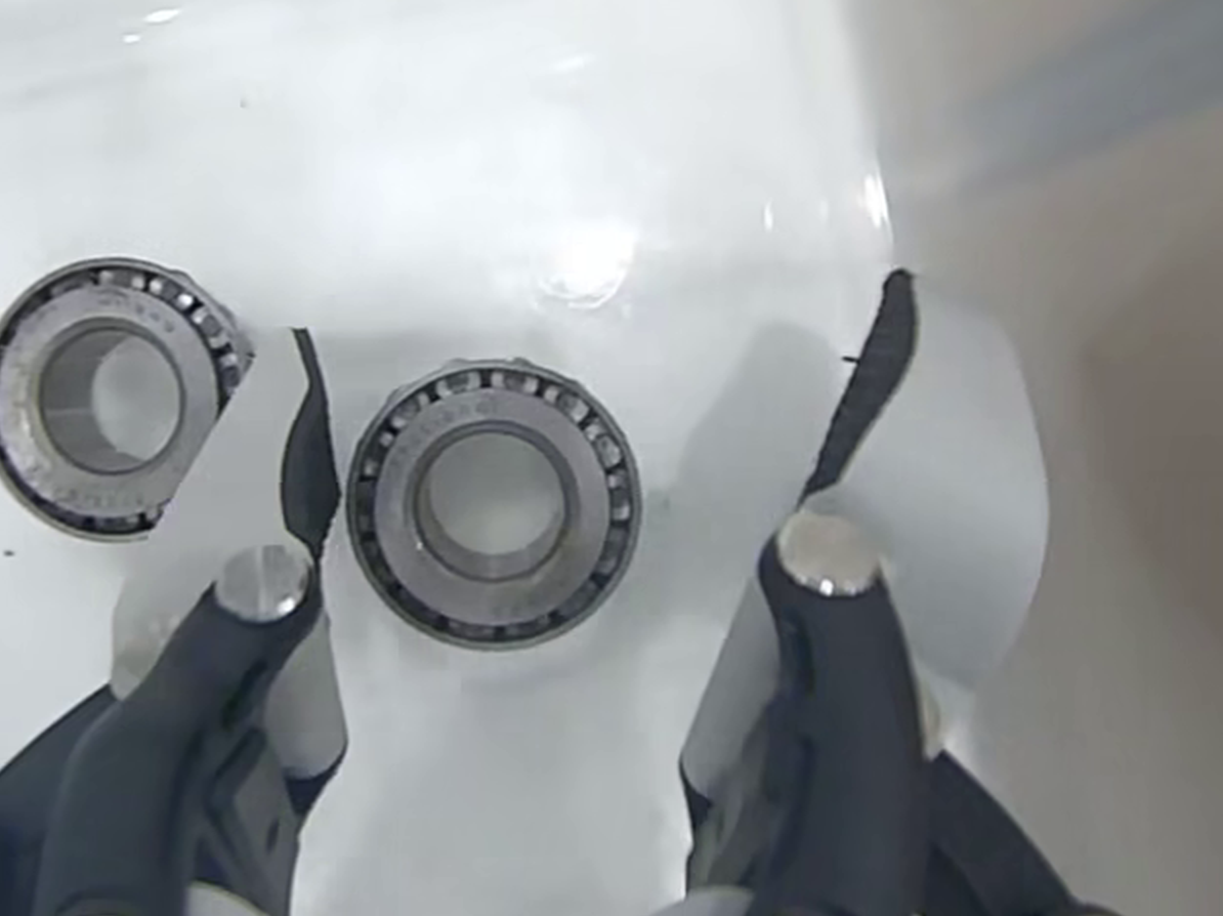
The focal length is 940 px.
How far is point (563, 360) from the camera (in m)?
0.123
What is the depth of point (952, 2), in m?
0.114
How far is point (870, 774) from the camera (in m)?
0.067
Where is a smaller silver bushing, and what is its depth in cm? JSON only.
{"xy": [110, 370], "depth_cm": 11.9}
